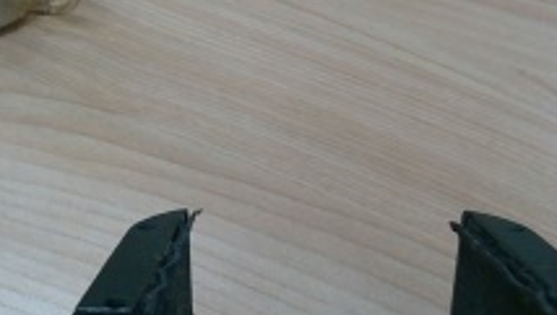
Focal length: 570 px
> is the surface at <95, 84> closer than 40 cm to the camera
Yes.
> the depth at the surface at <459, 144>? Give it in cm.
About 20.8 cm.
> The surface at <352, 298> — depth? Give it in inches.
About 6.5 in.
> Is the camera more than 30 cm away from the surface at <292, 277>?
No.
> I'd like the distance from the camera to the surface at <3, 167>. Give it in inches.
About 7.5 in.
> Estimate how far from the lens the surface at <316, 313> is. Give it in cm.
About 16.2 cm.
